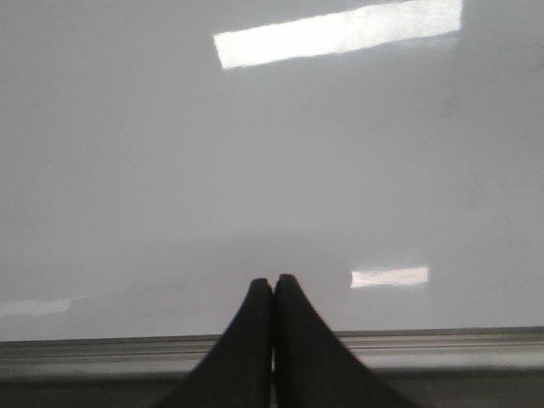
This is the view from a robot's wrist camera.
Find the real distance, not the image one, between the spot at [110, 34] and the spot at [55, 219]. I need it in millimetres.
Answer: That's roughly 111 millimetres.
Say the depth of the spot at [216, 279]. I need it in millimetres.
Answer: About 215 millimetres.
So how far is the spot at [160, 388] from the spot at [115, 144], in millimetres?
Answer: 133 millimetres
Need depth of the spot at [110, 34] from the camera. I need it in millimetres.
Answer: Maybe 245 millimetres.
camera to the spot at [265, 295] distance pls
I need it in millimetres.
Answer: Depth: 100 millimetres.
